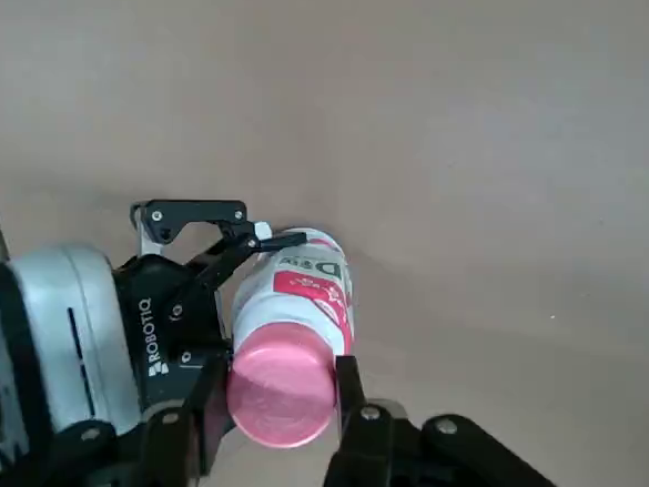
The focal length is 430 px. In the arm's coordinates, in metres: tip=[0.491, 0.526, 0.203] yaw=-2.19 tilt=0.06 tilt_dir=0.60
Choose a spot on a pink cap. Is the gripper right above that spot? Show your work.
Pink cap: pixel (282, 378)
Going straight down, the gripper lands at: (284, 373)
Gap right in the image: about 0.000 m
Gap up in the image: about 0.003 m
Image right, in the arm's axes = (cos(yaw), sin(yaw)) = (cos(-2.19), sin(-2.19)) = (-0.580, -0.814)
Image up, in the arm's axes = (-sin(yaw), cos(yaw)) = (0.814, -0.580)
Move = gap right * image right + gap up * image up = 0.000 * (-0.580, -0.814) + 0.003 * (0.814, -0.580) = (0.002, -0.002) m
Target = tip + move = (0.491, 0.526) + (0.002, -0.002) = (0.493, 0.524) m
Distance to move = sqrt(0.002^2 + (-0.002)^2) = 0.003 m
Lined up (within 0.02 m)? 0.003 < 0.02, so yes
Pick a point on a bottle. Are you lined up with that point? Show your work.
Bottle: pixel (292, 310)
Going straight down, the gripper lands at: (284, 373)
Gap right in the image: about 0.001 m
Gap up in the image: about 0.018 m
Image right, in the arm's axes = (cos(yaw), sin(yaw)) = (cos(-2.19), sin(-2.19)) = (-0.580, -0.814)
Image up, in the arm's axes = (-sin(yaw), cos(yaw)) = (0.814, -0.580)
Move = gap right * image right + gap up * image up = 0.001 * (-0.580, -0.814) + 0.018 * (0.814, -0.580) = (0.014, -0.011) m
Target = tip + move = (0.491, 0.526) + (0.014, -0.011) = (0.505, 0.515) m
Distance to move = sqrt(0.014^2 + (-0.011)^2) = 0.018 m
Lined up (within 0.02 m)? 0.018 < 0.02, so yes
